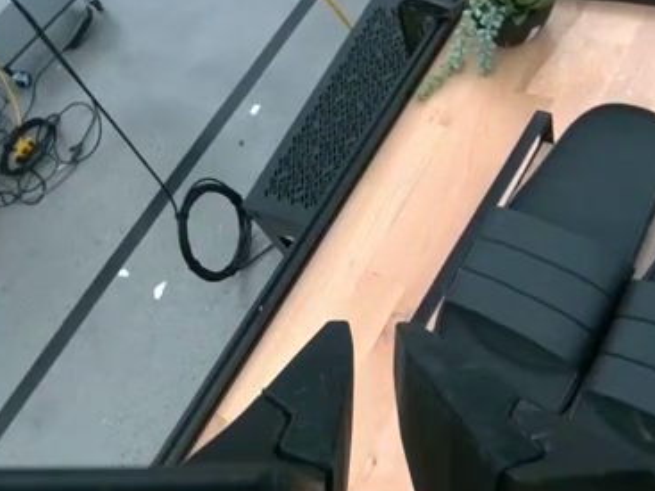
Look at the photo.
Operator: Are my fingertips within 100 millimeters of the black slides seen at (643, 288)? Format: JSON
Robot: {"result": false}
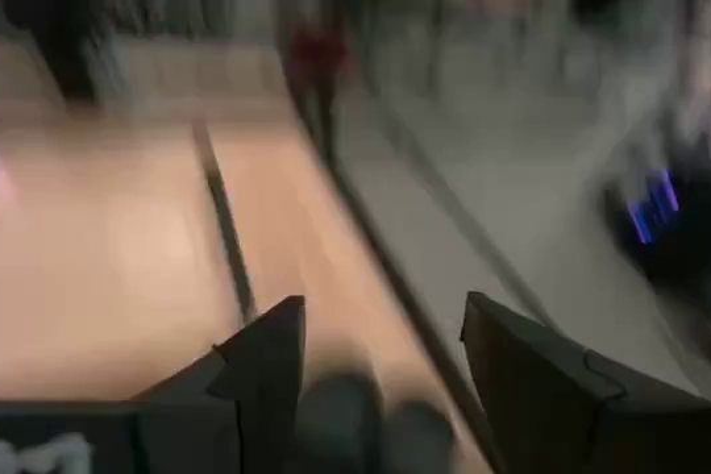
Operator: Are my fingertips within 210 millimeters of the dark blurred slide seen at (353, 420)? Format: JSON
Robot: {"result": false}
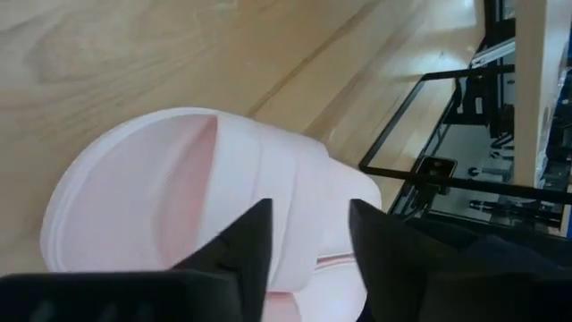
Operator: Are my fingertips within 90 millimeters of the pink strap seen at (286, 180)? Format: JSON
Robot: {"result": true}
